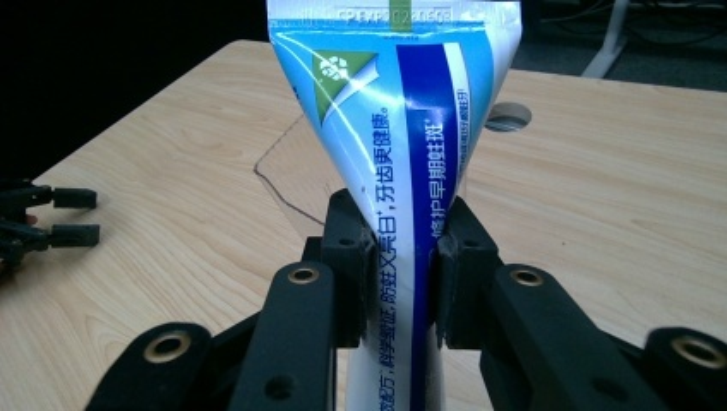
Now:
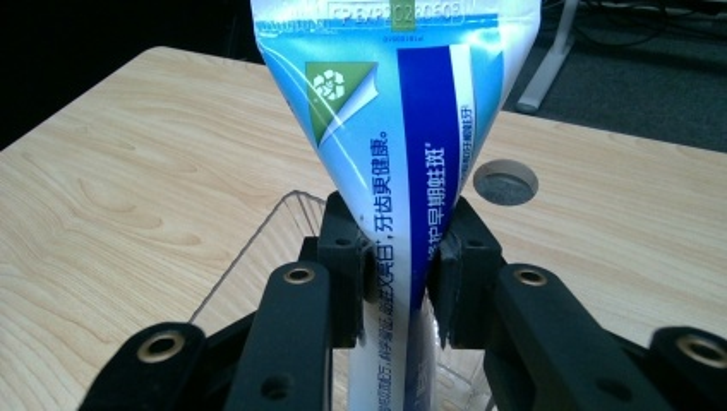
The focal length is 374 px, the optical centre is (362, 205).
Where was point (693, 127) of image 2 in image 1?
out of view
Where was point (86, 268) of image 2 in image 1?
[188, 182]
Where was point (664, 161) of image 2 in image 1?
[643, 97]
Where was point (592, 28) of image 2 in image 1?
[647, 28]
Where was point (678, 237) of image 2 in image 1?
[642, 147]
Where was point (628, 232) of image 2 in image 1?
[601, 145]
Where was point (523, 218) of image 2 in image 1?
[517, 139]
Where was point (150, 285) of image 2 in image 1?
[233, 190]
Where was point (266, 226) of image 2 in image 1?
hidden
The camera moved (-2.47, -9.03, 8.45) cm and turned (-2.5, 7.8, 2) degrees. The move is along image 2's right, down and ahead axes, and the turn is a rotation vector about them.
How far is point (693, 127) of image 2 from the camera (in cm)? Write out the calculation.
In image 1: out of view, so can't triangulate
Depth by eye ≈ 108.7 cm
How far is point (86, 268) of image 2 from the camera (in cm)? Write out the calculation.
In image 1: (188, 182)
Lens distortion: small
Without the rotation = (188, 182) rotated by (2.5, -7.8, -2) degrees = (120, 171)
Shift in y = 171 - 268 = -97 px
Pixels from centre = 171 - 205 = -34 px
Depth = (focal length · move down - pixels from centre · move ahead) / shift = (374 · (-9.03) - (-34) · 8.45) / (-97) = (-3377.22 - (-287.3)) / (-97) = -3089.92 / (-97) = 31.9 cm
